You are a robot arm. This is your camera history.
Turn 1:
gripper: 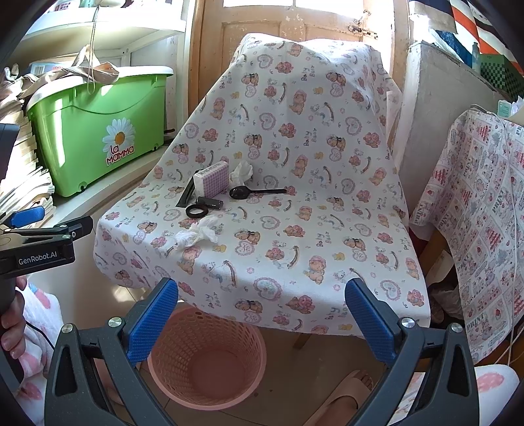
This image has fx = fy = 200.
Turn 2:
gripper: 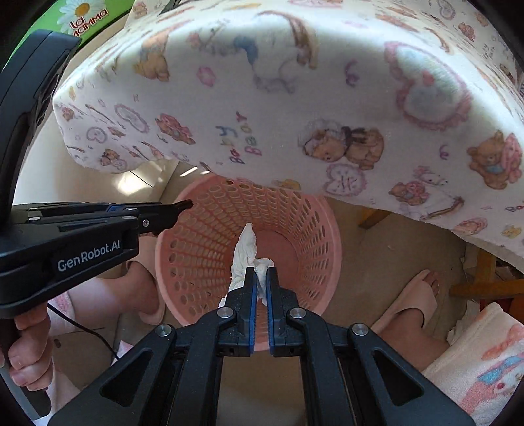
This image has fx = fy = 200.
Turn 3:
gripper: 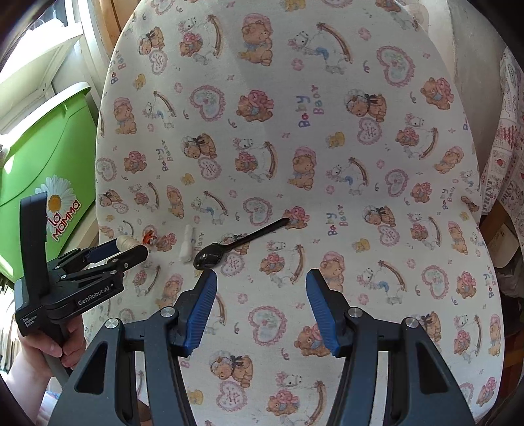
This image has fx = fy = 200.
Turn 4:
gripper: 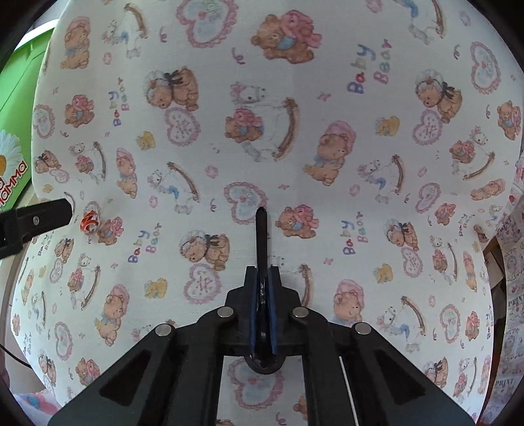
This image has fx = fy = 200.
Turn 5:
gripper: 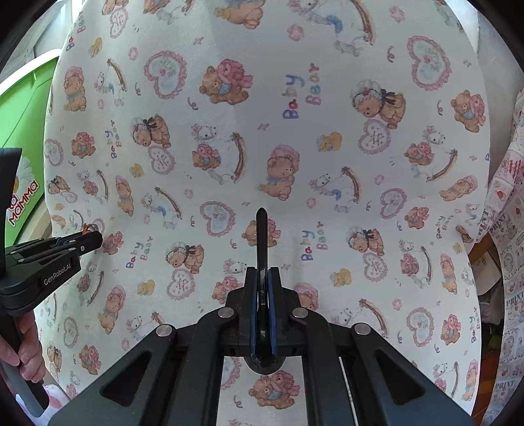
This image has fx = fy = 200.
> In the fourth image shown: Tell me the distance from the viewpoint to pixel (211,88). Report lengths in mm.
I'd estimate 93 millimeters.
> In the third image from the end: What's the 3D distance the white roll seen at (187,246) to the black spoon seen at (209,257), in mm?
roughly 38 millimeters
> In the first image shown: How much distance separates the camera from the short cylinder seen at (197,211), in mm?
The camera is 333 millimeters from the short cylinder seen at (197,211).
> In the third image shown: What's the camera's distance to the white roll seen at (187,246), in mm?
I'd say 223 millimeters.
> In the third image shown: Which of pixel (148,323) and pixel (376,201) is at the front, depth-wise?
Pixel (148,323) is nearer the lens.
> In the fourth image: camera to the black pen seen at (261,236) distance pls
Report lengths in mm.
142 millimeters from the camera.
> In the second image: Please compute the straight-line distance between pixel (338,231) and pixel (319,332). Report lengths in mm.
roughly 177 millimeters
